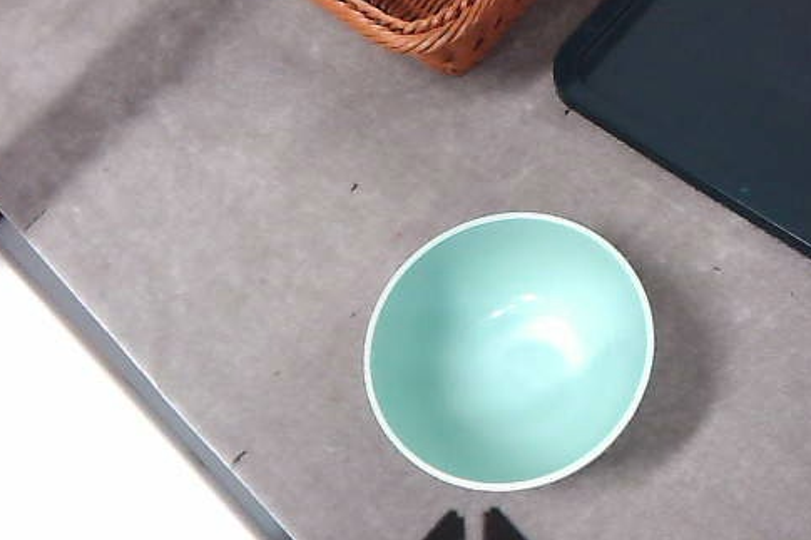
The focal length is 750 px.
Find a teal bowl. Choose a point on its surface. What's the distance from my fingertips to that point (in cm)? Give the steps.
Where the fingertips would meet: at (475, 534), depth ≈ 12.3 cm
Teal bowl: at (509, 350), depth ≈ 35.8 cm
Forward = object depth − fingertip depth = 35.8 − 12.3 = 23.5 cm
Right of the fingertips ≈ 1.8 cm
Down from the fingertips ≈ -3.1 cm
Straight-line distance = √(forward² + right² + down²) = √(23.5² + 1.8² + (-3.1)²) = 23.8 cm
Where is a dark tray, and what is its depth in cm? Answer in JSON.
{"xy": [808, 122], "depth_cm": 36.0}
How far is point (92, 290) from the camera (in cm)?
43.8
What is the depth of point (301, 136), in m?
0.44
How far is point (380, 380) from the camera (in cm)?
32.0
